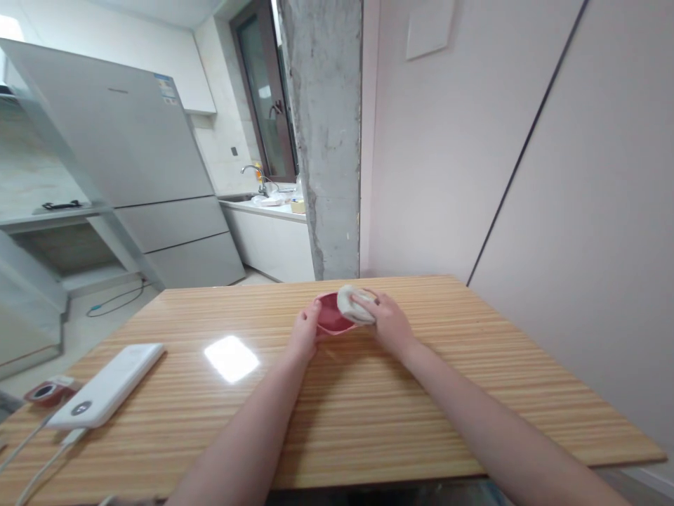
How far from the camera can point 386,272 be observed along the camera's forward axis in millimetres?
851

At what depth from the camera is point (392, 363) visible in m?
0.380

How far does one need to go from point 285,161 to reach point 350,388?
2192 millimetres

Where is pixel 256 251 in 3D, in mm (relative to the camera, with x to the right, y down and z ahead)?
(-636, -15, 1708)

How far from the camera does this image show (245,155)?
1981 millimetres

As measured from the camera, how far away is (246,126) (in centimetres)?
178.5

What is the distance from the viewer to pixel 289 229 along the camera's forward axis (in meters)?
1.364

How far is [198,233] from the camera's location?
1.440 meters

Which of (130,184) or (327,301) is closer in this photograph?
(327,301)

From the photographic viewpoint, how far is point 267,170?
1986 mm

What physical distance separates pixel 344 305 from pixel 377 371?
0.510ft

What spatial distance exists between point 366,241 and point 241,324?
0.544 meters

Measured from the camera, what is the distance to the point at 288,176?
79.69 inches

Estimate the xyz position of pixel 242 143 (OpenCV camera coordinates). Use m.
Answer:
(-0.854, -1.300, 1.915)

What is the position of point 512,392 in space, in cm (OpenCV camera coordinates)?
(26.4, 27.6, 33.7)

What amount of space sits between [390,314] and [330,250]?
1.899 feet

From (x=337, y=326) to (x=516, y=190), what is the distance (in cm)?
55.3

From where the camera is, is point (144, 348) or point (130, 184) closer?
point (144, 348)

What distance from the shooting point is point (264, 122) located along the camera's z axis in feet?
6.236

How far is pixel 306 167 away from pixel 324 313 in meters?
0.643
